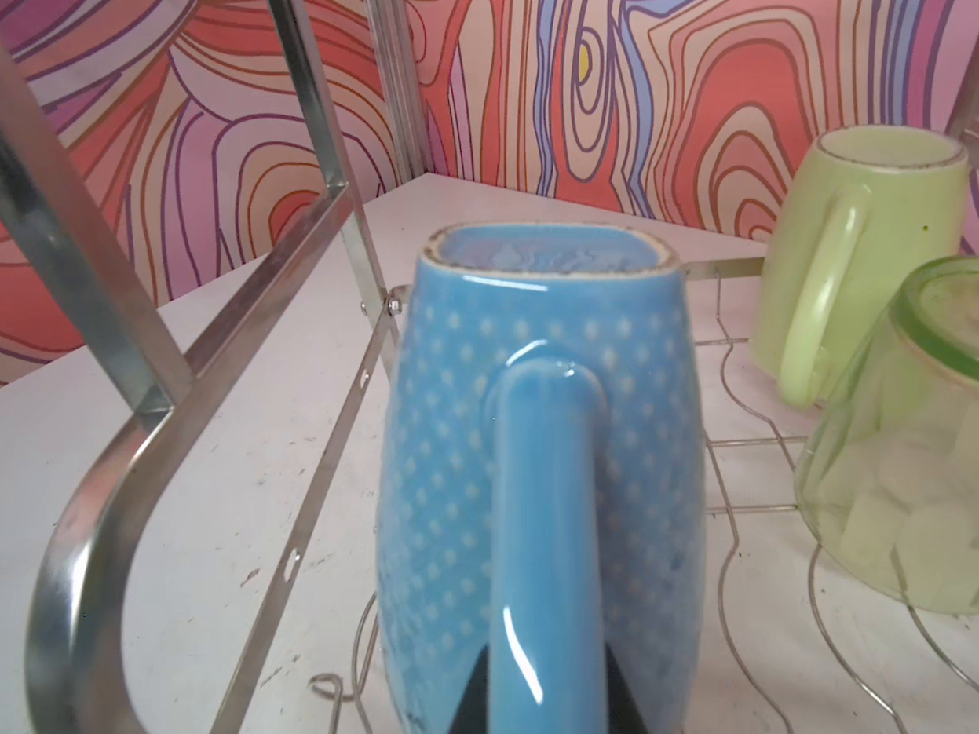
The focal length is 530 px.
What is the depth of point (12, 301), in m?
0.464
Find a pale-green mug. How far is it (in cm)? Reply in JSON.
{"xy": [873, 209], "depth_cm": 21.4}
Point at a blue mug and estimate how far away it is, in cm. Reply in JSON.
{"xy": [543, 464], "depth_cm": 7.2}
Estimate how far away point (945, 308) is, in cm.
16.3
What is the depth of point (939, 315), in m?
0.162
